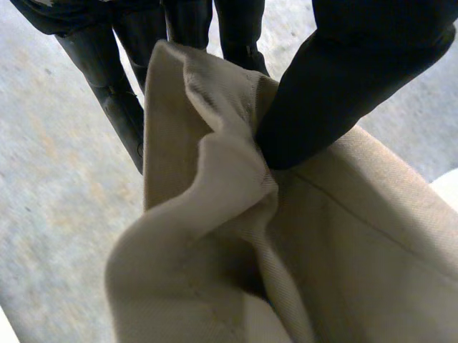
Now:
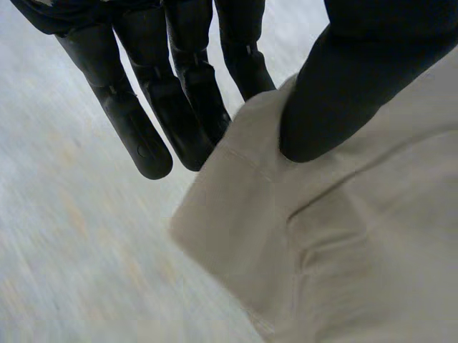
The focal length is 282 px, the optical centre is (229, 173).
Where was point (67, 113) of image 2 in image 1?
[42, 45]
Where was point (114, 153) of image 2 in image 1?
[88, 93]
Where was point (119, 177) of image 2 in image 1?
[91, 115]
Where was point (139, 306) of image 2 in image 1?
[103, 224]
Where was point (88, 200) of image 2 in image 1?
[61, 132]
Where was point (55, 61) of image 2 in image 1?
out of view
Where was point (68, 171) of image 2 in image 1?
[43, 102]
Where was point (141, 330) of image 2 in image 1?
[103, 241]
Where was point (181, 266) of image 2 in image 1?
[140, 197]
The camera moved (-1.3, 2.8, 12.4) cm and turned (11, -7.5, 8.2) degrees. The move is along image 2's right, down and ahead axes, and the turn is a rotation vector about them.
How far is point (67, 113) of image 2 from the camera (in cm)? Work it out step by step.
Match in image 1: (42, 45)
Lens distortion: small
Corrected for the turn = (42, 45) rotated by (-11, 7.5, -8.2) degrees = (89, 134)
Disparity in x = 89 - 67 = 22 px
Pixels from centre = 89 - 229 = -140 px
Depth = (focal length × move right - pixels from centre × move ahead) / disparity = (282 × (-1.3) - (-140) × 12.4) / 22 = (-366.6 - (-1736)) / 22 = 1369.4 / 22 = 62.2 cm
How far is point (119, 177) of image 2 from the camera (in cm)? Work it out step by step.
Match in image 1: (91, 115)
Lens distortion: small
Corrected for the turn = (91, 115) rotated by (-11, 7.5, -8.2) degrees = (133, 188)
Disparity in x = 133 - 119 = 14 px
Pixels from centre = 133 - 229 = -96 px
Depth = (focal length × move right - pixels from centre × move ahead) / disparity = (282 × (-1.3) - (-96) × 12.4) / 14 = (-366.6 - (-1190.4)) / 14 = 823.8 / 14 = 58.8 cm
